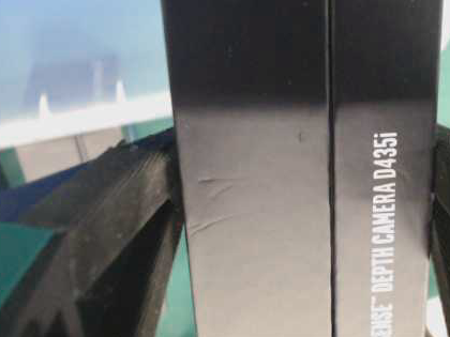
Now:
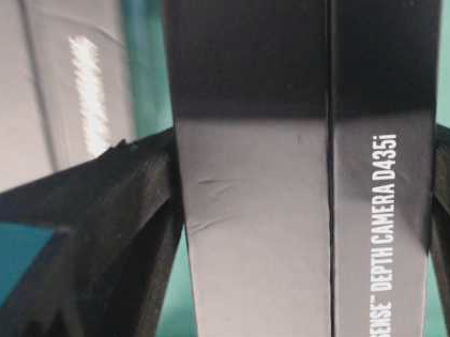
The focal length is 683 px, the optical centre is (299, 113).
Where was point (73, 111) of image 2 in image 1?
hidden
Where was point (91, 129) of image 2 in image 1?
hidden
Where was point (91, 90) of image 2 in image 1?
hidden
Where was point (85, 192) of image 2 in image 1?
on the gripper
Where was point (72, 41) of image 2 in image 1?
hidden
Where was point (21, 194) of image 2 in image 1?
on the gripper
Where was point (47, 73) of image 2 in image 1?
hidden
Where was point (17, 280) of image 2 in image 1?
on the gripper
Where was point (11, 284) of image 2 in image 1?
on the gripper
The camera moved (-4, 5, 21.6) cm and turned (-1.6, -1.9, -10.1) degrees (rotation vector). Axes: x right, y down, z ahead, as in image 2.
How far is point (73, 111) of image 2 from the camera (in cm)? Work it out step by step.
Same point in image 1: hidden, so can't triangulate
Depth by eye: about 18.6 cm
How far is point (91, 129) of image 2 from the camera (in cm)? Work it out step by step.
Same point in image 1: hidden, so can't triangulate
Depth by eye: about 19.0 cm
